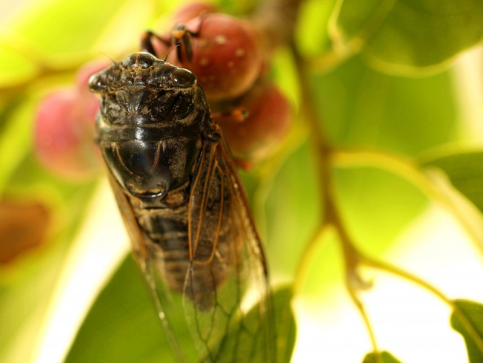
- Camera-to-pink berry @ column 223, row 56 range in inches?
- 4.7 inches
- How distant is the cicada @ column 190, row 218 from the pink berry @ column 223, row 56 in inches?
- 0.8 inches
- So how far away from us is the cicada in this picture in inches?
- 4.9 inches
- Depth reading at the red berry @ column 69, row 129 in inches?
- 5.5 inches
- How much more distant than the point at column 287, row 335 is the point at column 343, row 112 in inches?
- 2.4 inches
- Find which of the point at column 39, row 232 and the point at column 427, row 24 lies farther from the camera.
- the point at column 39, row 232
